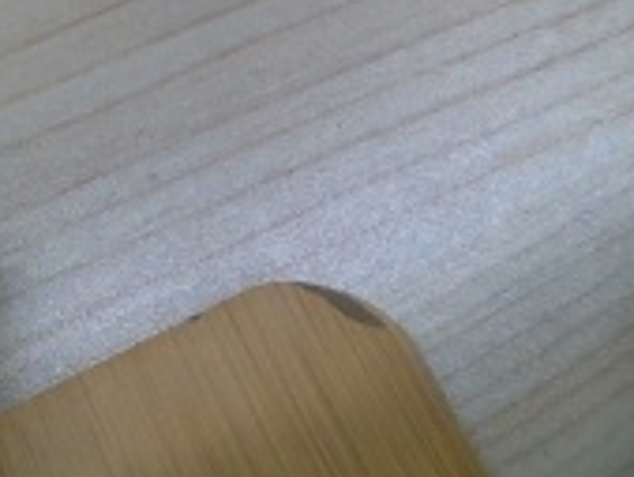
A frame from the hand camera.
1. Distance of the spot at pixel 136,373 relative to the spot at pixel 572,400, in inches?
about 2.0 inches
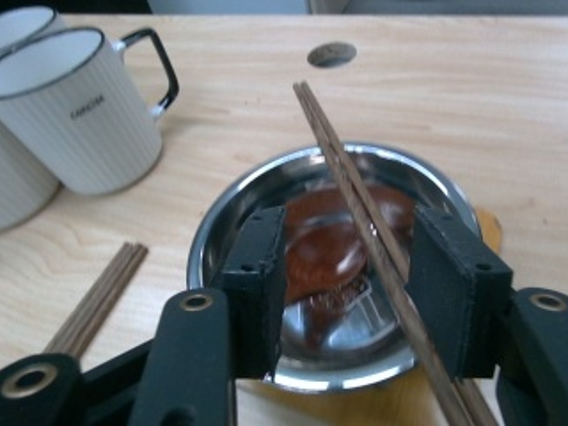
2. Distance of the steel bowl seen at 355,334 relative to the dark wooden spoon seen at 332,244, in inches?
about 1.9 inches
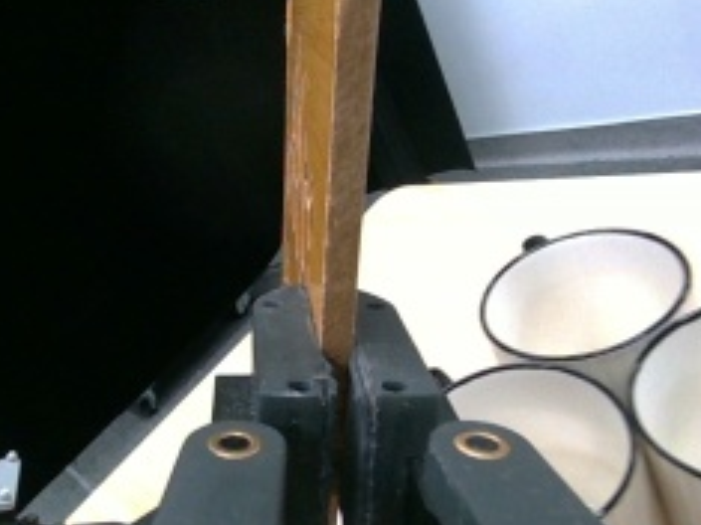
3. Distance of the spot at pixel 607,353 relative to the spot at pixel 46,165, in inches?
about 47.9 inches
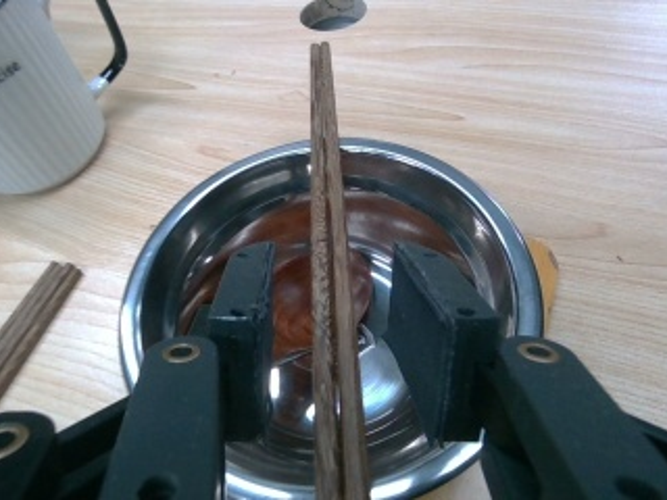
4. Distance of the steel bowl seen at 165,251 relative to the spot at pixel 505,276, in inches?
about 4.7 inches
